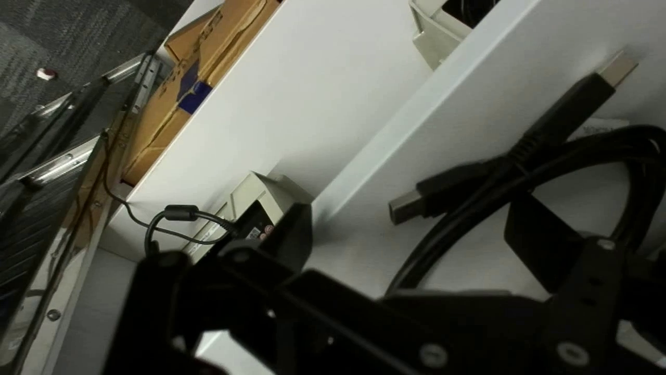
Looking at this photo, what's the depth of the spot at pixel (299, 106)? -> 18.3 inches
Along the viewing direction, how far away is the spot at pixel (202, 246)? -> 16.7 inches
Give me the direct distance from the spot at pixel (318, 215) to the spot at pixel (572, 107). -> 4.1 inches
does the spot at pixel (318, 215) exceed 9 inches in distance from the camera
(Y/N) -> N
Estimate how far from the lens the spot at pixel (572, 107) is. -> 5.6 inches
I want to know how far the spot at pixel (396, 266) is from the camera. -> 6.9 inches
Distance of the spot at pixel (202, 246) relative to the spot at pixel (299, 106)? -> 7.8 inches
